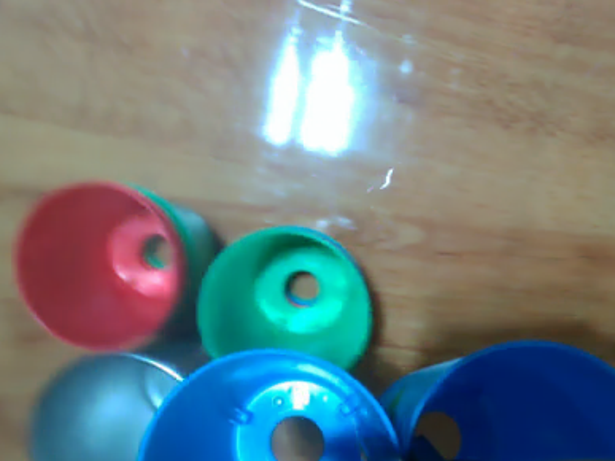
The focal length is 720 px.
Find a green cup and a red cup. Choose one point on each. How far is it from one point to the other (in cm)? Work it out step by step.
Green cup: at (285, 299), depth ≈ 42.0 cm
Red cup: at (100, 250), depth ≈ 40.7 cm
Offset in the image plane ≈ 10.8 cm
Depth offset = 42.0 - 40.7 = 1.3 cm
Straight-line distance = √(offset in the image plane² + depth offset²) = √(10.8² + 1.3²) = 10.9 cm
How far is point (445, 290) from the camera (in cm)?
43.3
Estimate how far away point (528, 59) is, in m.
0.41
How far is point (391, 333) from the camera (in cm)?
44.0
